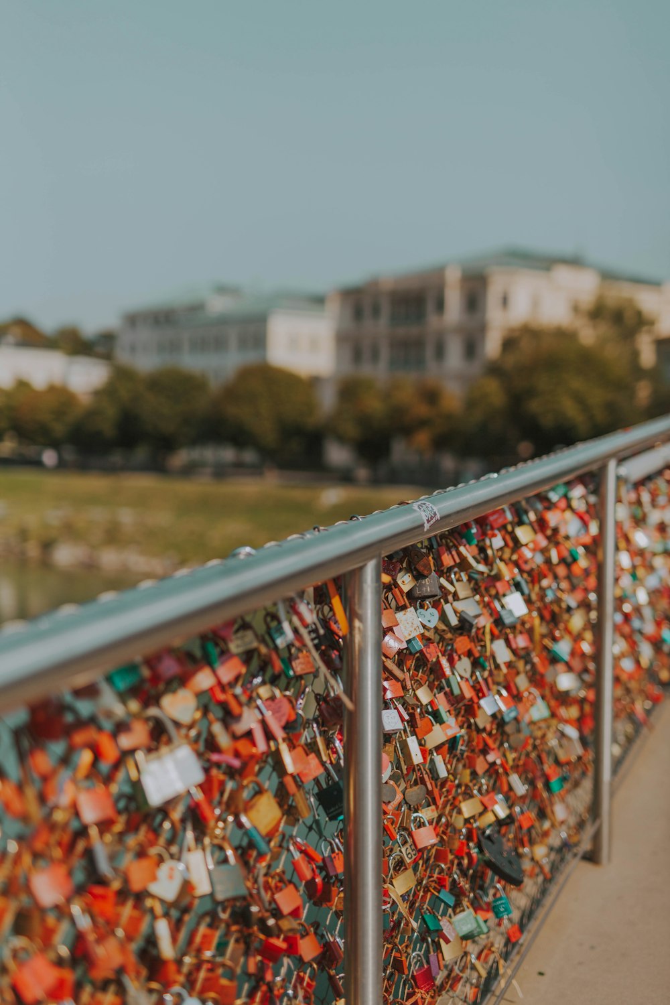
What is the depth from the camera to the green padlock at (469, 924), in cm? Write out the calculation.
Opposite edges: (456, 931), (482, 918)
Actual size across the line of sight ≈ 5.9 cm
Size in the image = √((482 - 456)² + (931 - 918)²) = 29 px
Focal length ≈ 1140 px
Depth = focal length · actual size / size in the image = 1140 · 5.9 / 29 = 231.9 cm
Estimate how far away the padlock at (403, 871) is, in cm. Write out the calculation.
Opposite edges: (400, 852), (401, 896)
Actual size across the line of sight ≈ 7.9 cm
Size in the image = √((401 - 400)² + (896 - 852)²) = 44 px
Depth = focal length · actual size / size in the image = 1140 · 7.9 / 44 = 204.7 cm
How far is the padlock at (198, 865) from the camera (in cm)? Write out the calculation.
Opposite edges: (187, 824), (205, 895)
Actual size across the line of sight ≈ 9.4 cm
Size in the image = √((205 - 187)² + (895 - 824)²) = 73 px
Depth = focal length · actual size / size in the image = 1140 · 9.4 / 73 = 146.8 cm
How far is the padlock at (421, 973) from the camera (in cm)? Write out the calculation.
Opposite edges: (415, 954), (425, 991)
Actual size across the line of sight ≈ 7.2 cm
Size in the image = √((425 - 415)² + (991 - 954)²) = 38 px
Depth = focal length · actual size / size in the image = 1140 · 7.2 / 38 = 216.0 cm
